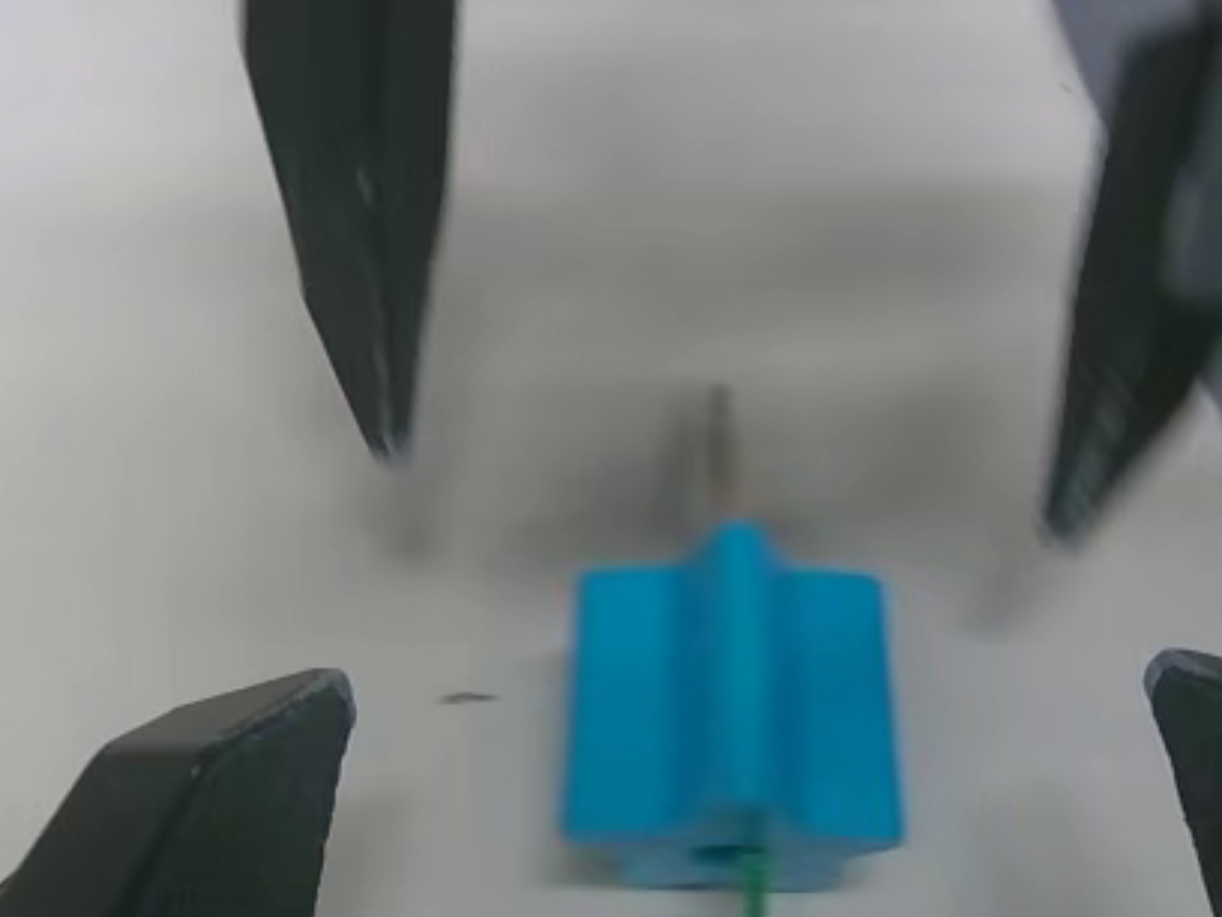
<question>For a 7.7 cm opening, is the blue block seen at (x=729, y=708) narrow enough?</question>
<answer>Yes</answer>
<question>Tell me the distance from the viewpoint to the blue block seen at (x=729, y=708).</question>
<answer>The camera is 11.1 cm from the blue block seen at (x=729, y=708).</answer>
